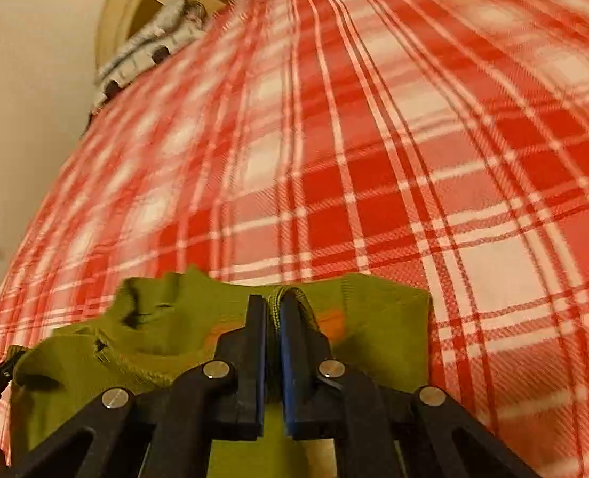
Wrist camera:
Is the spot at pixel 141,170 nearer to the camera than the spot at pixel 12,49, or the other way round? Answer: The spot at pixel 141,170
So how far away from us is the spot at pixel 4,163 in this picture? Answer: 126.7 cm
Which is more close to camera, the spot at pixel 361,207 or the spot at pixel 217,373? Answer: The spot at pixel 217,373
